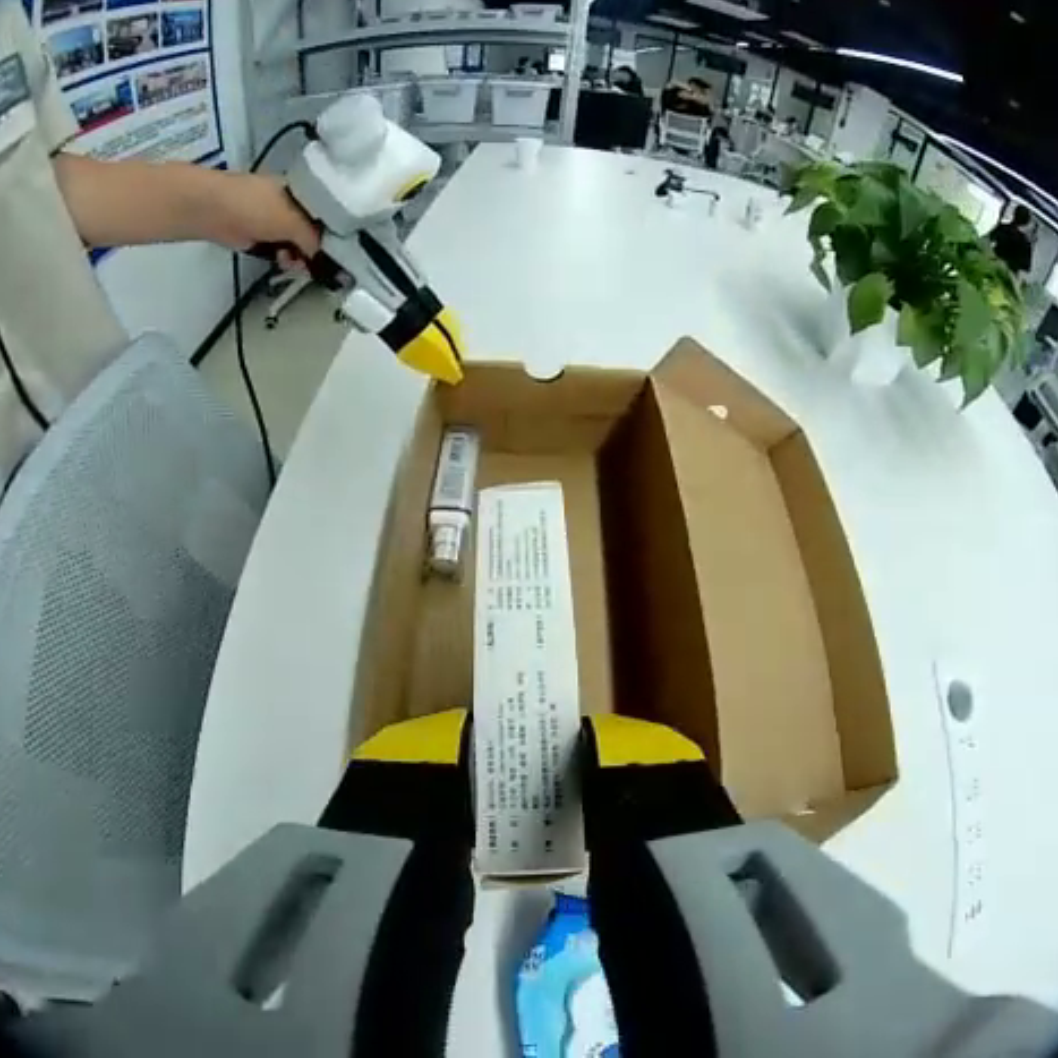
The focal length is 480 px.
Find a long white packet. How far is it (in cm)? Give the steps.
Position in the image: (524, 673)
Endpoints: (475, 683), (579, 680)
Size in pixels = sqrt((579 - 475)^2 + (683 - 680)^2) = 104 px
Physical size: about 2.5 cm
Distance = focal length * physical size / size in pixels = 480 * 2.5 / 104 = 11.5 cm
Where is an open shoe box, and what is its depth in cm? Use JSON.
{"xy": [757, 558], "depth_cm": 28.3}
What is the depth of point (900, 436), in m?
0.466
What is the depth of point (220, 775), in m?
0.218
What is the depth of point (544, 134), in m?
1.614
